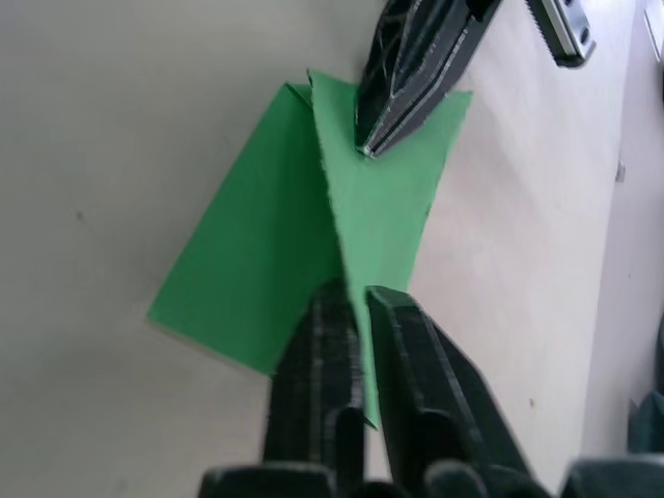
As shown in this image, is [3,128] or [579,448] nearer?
[3,128]

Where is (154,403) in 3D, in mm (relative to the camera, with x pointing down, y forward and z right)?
(36, 93, -41)

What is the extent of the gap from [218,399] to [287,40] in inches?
4.32

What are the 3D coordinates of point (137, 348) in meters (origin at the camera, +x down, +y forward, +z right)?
(0.023, 0.092, -0.045)

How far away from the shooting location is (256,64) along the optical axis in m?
0.121

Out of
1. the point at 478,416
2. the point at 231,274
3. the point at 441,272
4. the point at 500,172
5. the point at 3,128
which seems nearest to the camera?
the point at 478,416

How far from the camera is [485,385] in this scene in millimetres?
67

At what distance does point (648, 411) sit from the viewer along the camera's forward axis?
0.260 meters

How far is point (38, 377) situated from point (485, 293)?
0.170 m

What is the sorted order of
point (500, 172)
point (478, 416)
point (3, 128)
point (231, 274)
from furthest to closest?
point (500, 172) → point (231, 274) → point (3, 128) → point (478, 416)

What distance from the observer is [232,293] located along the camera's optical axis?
0.108 metres

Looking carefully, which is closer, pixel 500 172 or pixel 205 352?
pixel 205 352

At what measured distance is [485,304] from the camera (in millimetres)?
190

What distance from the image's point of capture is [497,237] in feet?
0.672

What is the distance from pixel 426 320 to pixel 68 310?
0.245 ft

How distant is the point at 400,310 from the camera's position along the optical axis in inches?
3.13

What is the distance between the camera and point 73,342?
0.280 ft

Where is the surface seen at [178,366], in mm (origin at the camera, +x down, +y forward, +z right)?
(29, 97, -37)

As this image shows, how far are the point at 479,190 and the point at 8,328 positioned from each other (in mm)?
185

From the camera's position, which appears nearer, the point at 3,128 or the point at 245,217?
the point at 3,128

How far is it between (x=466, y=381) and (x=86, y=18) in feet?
0.371

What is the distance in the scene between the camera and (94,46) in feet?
0.309
